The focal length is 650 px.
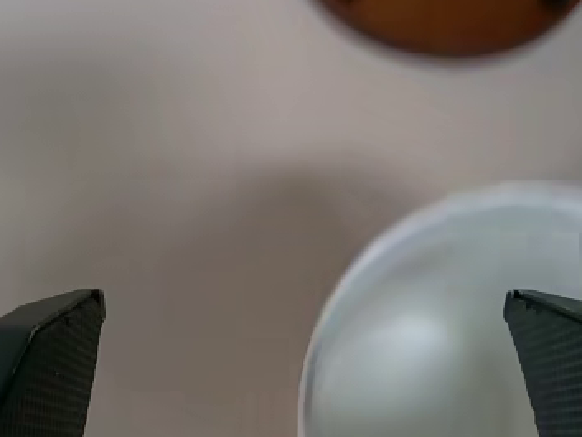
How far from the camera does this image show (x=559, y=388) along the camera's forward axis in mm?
92

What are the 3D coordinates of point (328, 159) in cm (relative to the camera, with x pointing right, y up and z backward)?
(1.1, 1.8, -20.4)

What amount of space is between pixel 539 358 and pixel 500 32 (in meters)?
0.143

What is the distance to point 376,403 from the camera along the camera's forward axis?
0.571 ft

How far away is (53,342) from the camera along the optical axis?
0.251ft

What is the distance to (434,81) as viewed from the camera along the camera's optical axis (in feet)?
0.707

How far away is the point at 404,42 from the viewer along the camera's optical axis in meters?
0.211

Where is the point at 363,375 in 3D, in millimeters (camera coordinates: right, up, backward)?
(19, -43, -176)

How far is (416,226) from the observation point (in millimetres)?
120

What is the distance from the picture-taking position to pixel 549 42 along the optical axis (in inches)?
8.70

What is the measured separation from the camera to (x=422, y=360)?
180 mm

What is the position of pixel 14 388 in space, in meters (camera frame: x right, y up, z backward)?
(-0.029, -0.018, -0.064)

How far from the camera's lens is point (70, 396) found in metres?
0.083
